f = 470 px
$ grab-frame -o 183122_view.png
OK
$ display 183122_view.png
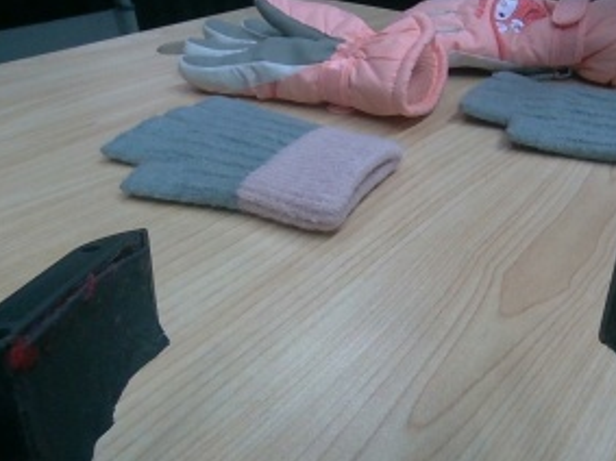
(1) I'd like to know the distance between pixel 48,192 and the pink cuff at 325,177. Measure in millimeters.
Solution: 146 millimetres.
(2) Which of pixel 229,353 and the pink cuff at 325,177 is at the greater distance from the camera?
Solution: The pink cuff at 325,177.
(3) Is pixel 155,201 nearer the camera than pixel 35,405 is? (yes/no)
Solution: No.
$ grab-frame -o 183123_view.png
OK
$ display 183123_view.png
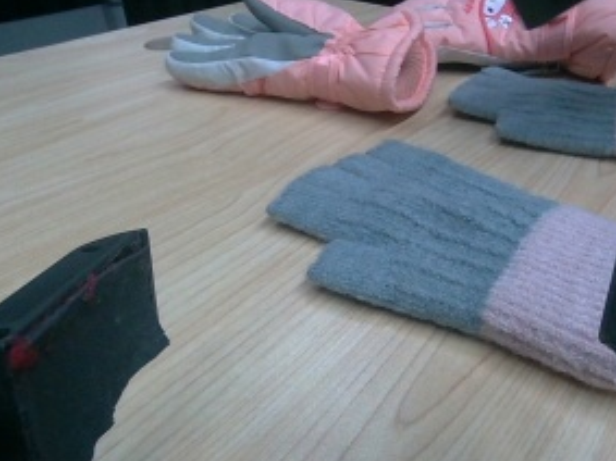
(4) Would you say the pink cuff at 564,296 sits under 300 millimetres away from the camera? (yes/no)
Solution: Yes.
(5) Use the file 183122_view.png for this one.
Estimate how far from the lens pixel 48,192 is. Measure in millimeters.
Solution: 254 millimetres.
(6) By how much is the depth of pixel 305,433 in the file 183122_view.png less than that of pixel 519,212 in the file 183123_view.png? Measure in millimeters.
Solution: 58 millimetres.
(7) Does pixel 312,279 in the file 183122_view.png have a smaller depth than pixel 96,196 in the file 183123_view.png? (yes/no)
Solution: Yes.
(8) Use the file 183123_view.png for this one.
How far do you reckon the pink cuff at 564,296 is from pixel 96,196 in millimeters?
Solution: 216 millimetres.
